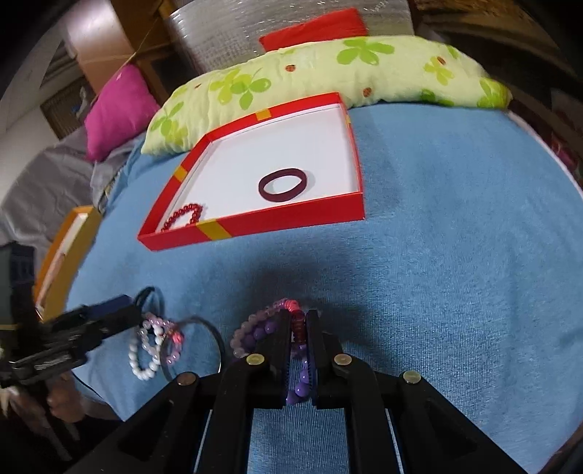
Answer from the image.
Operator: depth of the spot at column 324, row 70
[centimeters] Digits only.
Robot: 27.7
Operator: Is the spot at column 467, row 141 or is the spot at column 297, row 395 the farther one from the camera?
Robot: spot at column 467, row 141
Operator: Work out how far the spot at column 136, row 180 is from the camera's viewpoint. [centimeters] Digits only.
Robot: 50.3
